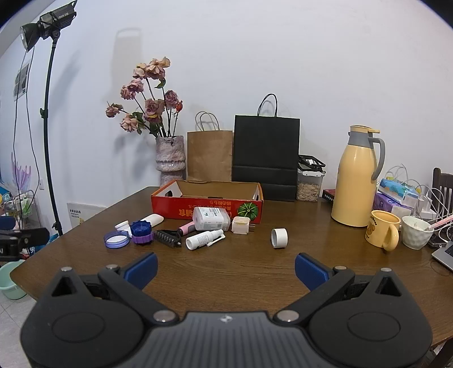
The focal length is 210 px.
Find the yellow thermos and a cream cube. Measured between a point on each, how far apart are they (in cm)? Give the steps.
Yellow thermos: pixel (356, 181), depth ~ 54.6 cm
Cream cube: pixel (241, 224), depth ~ 53.6 cm
Offset across the image ~ 37.5 cm
Depth offset = 54.6 - 53.6 = 1.0 cm
Distance = sqrt(offset across the image**2 + depth offset**2) = sqrt(37.5**2 + 1.0**2) = 37.5 cm
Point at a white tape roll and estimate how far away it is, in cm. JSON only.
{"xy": [279, 238], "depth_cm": 45.4}
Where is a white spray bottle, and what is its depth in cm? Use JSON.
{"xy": [204, 239], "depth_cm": 47.2}
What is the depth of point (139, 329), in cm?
4.7
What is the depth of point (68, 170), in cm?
113.0
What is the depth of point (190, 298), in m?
0.319
